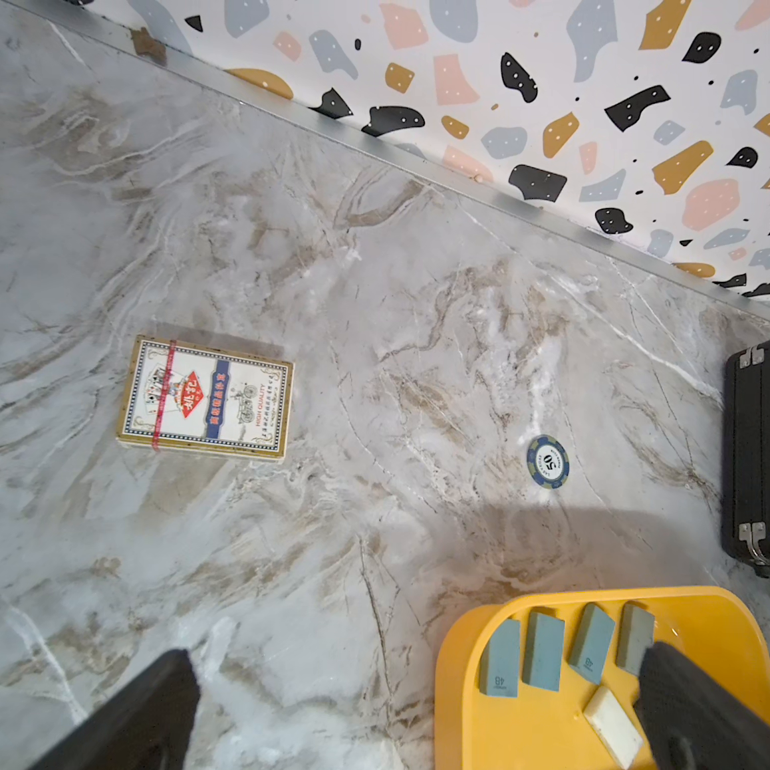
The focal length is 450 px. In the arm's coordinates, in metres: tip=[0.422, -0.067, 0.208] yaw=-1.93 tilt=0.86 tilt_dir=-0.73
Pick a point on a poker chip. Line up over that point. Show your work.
Poker chip: pixel (547, 455)
Going straight down, the gripper lands at: (290, 607)
Offset right in the picture: about 0.191 m
Offset up in the picture: about 0.103 m
Picture right, in the arm's axes = (cos(yaw), sin(yaw)) = (cos(-1.93), sin(-1.93)) = (-0.352, -0.936)
Picture up, in the arm's axes = (-sin(yaw), cos(yaw)) = (0.936, -0.352)
Move = offset right * picture right + offset up * picture up = 0.191 * (-0.352, -0.936) + 0.103 * (0.936, -0.352) = (0.029, -0.215) m
New position = tip + move = (0.422, -0.067) + (0.029, -0.215) = (0.451, -0.282) m
Length of the move = sqrt(0.029^2 + (-0.215)^2) = 0.217 m
Lined up before the move (within 0.02 m)? 0.217 >= 0.02, so no
